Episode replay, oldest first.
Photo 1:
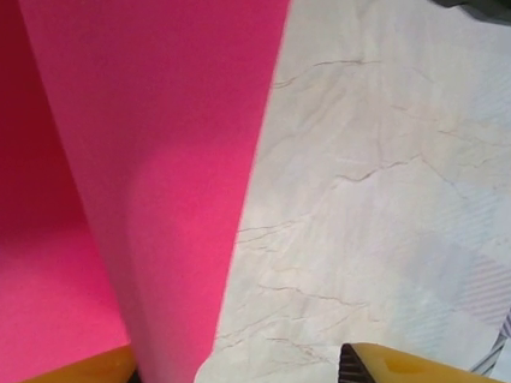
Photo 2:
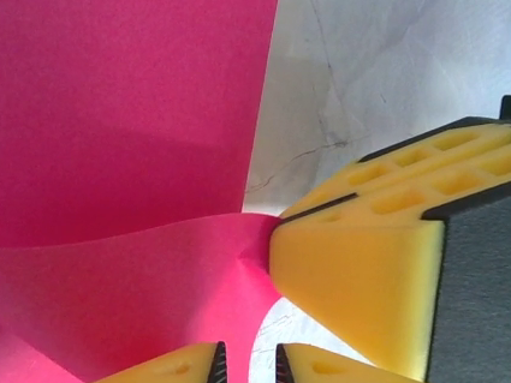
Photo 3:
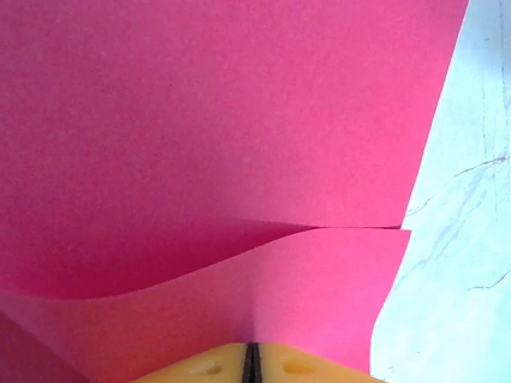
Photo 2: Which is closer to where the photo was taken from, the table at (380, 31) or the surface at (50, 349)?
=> The surface at (50, 349).
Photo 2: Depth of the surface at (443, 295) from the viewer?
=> Approximately 8.6 cm.
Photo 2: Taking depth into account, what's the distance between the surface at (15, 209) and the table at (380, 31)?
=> Approximately 12.0 cm.
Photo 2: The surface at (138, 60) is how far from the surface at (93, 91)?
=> Approximately 1.2 cm.
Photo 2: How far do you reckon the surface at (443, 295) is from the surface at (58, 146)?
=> Approximately 7.7 cm.
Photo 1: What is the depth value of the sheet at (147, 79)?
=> Approximately 9.8 cm.
